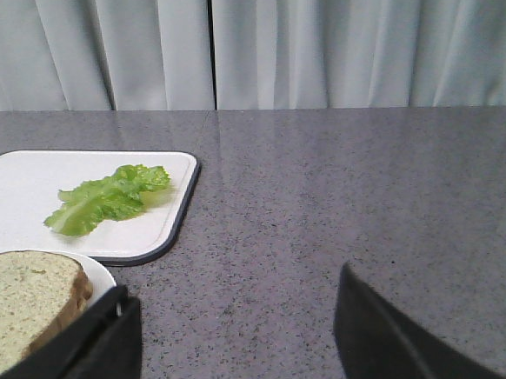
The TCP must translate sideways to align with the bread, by 168 mm to the left.
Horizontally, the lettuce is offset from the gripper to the left.
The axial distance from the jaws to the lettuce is 369 mm.
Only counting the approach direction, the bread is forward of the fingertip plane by 192 mm.
